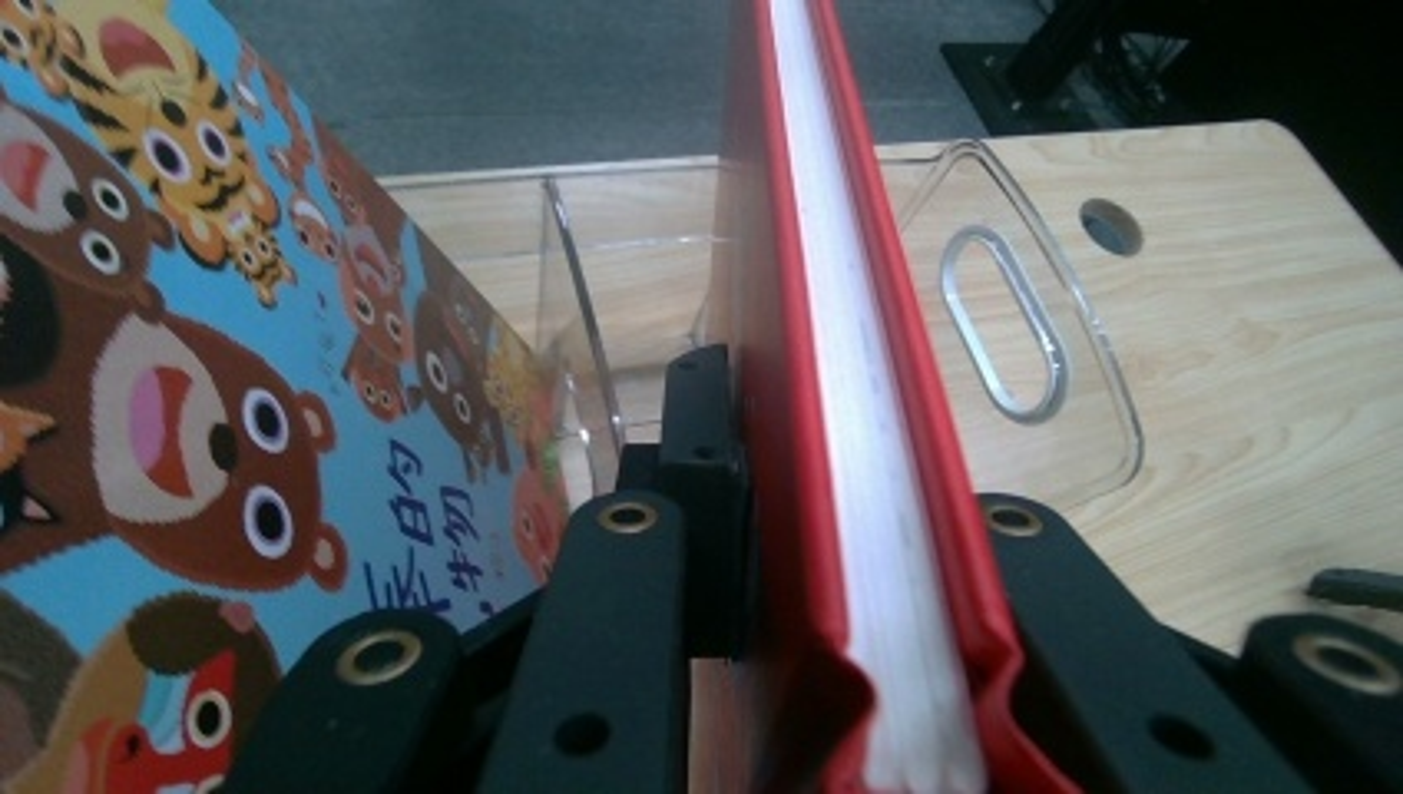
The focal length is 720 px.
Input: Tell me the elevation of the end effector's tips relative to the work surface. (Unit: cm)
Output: about 21.9 centimetres
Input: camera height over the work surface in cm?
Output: about 31.5 centimetres
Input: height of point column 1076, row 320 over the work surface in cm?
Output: about 14.4 centimetres
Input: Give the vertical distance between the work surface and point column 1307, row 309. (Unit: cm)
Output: about 0.0 centimetres
